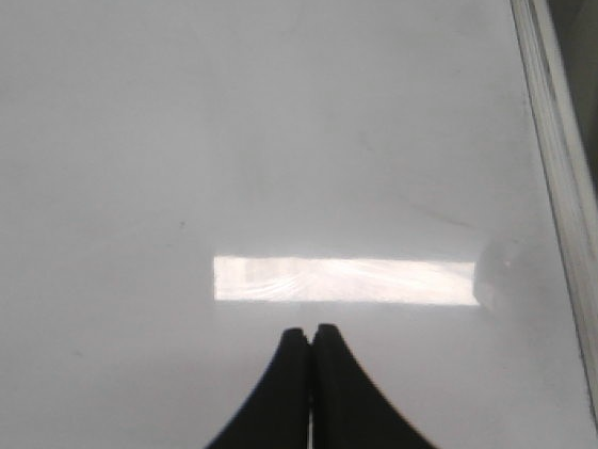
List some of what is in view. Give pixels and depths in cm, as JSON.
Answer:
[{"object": "board", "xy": [178, 108], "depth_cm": 27.4}]

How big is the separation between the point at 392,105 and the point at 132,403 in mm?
186

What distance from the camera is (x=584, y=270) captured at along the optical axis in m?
0.218

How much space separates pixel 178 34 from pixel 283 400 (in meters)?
0.268

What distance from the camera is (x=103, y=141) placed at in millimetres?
263

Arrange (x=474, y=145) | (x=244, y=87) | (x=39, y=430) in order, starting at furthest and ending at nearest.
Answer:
(x=244, y=87) > (x=474, y=145) > (x=39, y=430)

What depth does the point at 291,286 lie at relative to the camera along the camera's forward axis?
0.724ft

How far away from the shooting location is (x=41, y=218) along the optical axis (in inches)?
9.49

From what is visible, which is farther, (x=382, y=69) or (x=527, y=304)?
(x=382, y=69)

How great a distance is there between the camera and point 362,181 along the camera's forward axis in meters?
0.249

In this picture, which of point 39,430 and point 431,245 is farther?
point 431,245

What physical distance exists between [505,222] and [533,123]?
60 mm

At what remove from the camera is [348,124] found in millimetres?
267

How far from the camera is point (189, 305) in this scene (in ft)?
0.712

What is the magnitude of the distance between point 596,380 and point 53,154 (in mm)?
258

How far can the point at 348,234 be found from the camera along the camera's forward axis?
0.765 ft

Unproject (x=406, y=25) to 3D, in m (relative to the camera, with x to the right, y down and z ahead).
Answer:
(0.062, -0.115, 0.300)

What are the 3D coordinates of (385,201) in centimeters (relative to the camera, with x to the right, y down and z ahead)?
(4.0, -1.1, 24.2)
